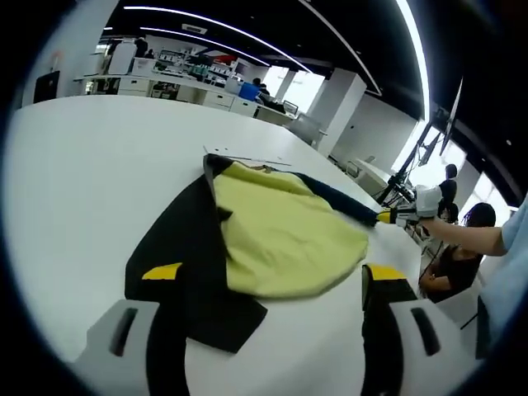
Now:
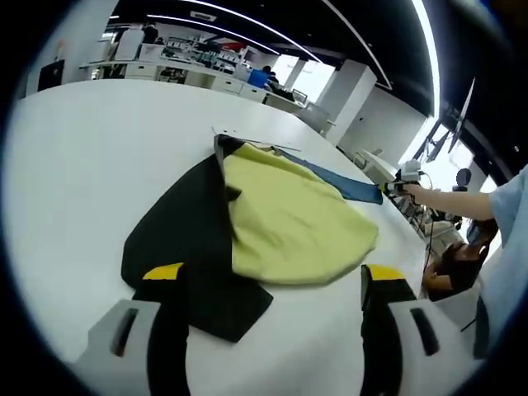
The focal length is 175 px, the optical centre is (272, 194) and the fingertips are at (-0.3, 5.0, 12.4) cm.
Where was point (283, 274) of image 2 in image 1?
[276, 288]
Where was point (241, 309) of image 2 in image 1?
[238, 322]
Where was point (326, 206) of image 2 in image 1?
[316, 220]
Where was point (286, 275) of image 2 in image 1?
[280, 289]
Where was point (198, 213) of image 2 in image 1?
[193, 234]
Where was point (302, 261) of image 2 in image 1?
[294, 274]
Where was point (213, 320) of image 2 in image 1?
[211, 332]
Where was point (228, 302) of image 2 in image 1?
[226, 316]
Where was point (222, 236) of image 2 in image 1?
[216, 255]
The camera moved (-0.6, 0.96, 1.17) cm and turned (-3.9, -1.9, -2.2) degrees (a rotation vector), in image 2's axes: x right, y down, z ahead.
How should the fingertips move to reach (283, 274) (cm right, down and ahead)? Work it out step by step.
Same point in image 1: (276, 288)
Lens distortion: small
Corrected for the turn = (276, 288) rotated by (3.9, 1.9, 2.2) degrees = (278, 273)
Disparity in x = 278 - 283 = -5 px, too small to triangulate
Estimated depth ≈ 17.6 cm
Right of the camera ≈ 1.2 cm
Down from the camera ≈ 8.8 cm
From the fingertips = (right, down, depth) - fingertips = (1.2, 8.8, 17.6) - (-0.3, 5.0, 12.4) = (1.5, 3.8, 5.2) cm
Would the fingertips close on that exact spot? no
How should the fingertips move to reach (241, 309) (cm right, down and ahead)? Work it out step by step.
Same point in image 1: (238, 322)
Lens distortion: too large to triangulate
Estimated depth ≈ 13.2 cm
Right of the camera ≈ -2.8 cm
Down from the camera ≈ 10.6 cm
From the fingertips = (right, down, depth) - fingertips = (-2.8, 10.6, 13.2) - (-0.3, 5.0, 12.4) = (-2.5, 5.6, 0.8) cm
Would the fingertips close on that exact spot? no
